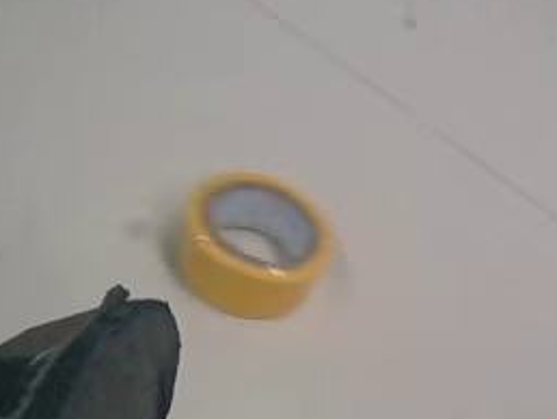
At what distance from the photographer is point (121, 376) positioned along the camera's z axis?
8.6cm

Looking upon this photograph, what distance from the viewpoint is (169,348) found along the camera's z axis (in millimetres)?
105

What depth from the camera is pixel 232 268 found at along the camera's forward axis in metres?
0.264

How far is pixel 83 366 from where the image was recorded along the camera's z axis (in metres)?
0.078

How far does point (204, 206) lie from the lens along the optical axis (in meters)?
0.275

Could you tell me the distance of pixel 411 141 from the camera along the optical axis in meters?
0.376

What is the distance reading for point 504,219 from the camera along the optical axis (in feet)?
1.167
